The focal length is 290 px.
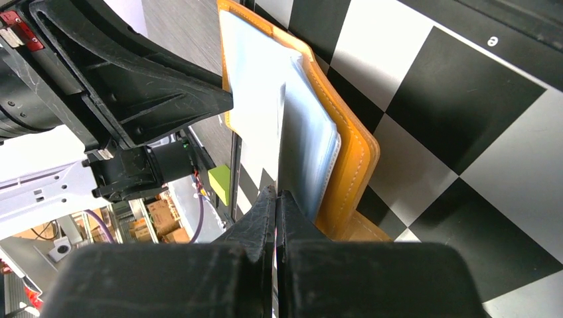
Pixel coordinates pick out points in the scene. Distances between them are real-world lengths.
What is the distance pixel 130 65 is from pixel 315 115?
130 millimetres

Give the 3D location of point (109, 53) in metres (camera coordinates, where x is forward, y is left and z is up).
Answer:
(0.168, 0.102, 0.063)

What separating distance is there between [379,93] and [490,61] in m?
0.04

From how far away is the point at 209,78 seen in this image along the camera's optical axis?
0.22 metres

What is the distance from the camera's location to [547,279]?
0.08 meters

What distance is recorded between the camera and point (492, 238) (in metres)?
0.09

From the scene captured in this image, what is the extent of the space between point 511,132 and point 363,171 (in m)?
0.04

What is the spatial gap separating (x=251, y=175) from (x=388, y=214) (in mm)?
150

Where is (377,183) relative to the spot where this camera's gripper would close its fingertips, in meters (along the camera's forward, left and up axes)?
(-0.020, -0.046, 0.006)

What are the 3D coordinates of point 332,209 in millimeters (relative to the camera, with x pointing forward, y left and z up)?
(116, -20, -20)

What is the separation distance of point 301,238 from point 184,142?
0.43 meters

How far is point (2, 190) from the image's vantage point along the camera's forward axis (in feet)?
1.21

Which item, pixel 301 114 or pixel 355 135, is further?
pixel 301 114

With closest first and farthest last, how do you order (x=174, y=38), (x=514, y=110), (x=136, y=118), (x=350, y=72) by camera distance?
(x=514, y=110) < (x=350, y=72) < (x=136, y=118) < (x=174, y=38)

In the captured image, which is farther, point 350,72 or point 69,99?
point 69,99

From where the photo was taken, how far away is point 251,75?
0.584 feet

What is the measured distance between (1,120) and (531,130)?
27.5 cm

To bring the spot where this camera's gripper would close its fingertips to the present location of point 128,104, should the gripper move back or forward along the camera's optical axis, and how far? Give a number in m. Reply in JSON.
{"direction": "forward", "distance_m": 0.048}

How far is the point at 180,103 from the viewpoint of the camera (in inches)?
8.25

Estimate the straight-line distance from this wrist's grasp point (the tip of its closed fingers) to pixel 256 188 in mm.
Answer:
110

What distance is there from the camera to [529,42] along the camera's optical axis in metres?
0.07

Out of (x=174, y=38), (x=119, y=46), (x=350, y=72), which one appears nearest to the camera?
(x=350, y=72)

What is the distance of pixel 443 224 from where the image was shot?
107mm

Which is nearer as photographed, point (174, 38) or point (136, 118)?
point (136, 118)

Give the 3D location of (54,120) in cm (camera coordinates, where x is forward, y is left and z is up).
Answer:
(19.3, 15.6, 2.7)

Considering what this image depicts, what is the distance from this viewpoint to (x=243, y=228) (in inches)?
3.50

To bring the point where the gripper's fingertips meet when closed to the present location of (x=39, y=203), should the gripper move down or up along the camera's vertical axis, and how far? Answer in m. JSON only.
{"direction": "down", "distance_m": 0.041}
